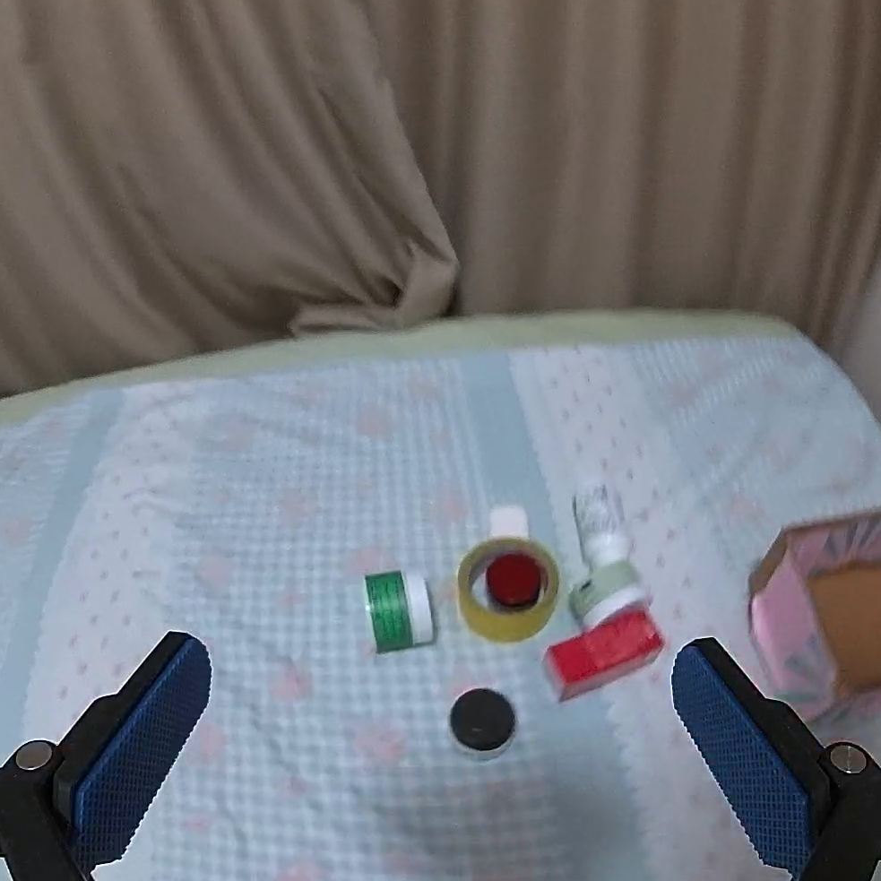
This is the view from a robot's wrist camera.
Horizontal move in the image needed to bring the red box near (606, 654) to the green-and-white jar near (397, 609): left.
In order to be centred horizontally, the white tube would have to be shifted to the left.
Vertical direction in the photo, the black-lidded jar near (482, 721) to the white tube: up.
To get the white tube near (606, 545) to the position of the yellow tape roll near (506, 628), move it in camera terms 102 millimeters to the left, 72 millimeters down and 33 millimeters back.
Toward the green-and-white jar near (397, 609), the black-lidded jar near (482, 721) needs a camera-frame move of 70 millimeters to the left, 82 millimeters up and 52 millimeters forward.
